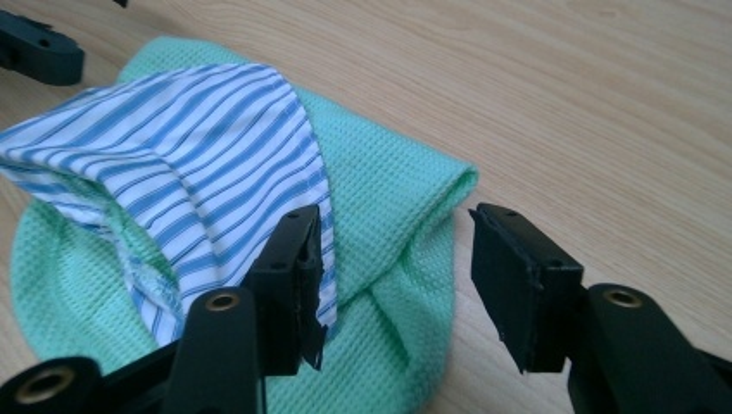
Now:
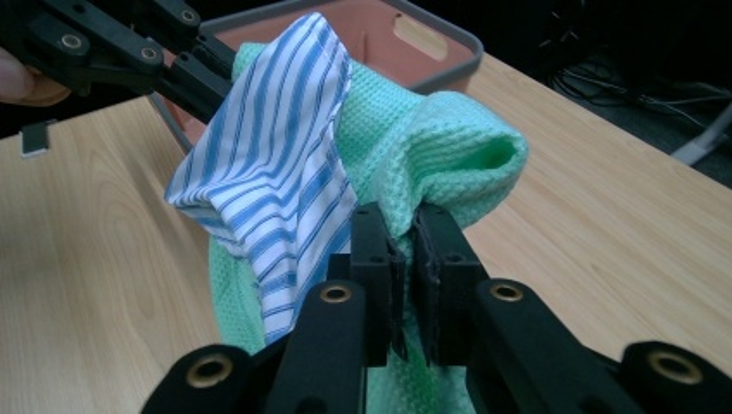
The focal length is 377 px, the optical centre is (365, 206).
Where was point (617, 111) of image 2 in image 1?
out of view
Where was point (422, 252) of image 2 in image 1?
on the gripper
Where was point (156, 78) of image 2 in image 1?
moved
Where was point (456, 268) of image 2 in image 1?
on the gripper
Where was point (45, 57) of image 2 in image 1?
out of view
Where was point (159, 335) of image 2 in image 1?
out of view
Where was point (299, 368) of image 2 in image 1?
on the gripper
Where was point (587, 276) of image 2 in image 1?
out of view
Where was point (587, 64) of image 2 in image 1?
out of view
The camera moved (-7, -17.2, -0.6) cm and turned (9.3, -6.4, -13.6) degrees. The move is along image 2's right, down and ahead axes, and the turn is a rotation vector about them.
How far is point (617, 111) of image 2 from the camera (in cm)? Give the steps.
Match in image 1: out of view, so can't triangulate
Estimated depth ≈ 154.6 cm
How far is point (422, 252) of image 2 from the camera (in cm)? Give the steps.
Match in image 1: it moves with the camera, so can't triangulate
Estimated depth ≈ 8.6 cm
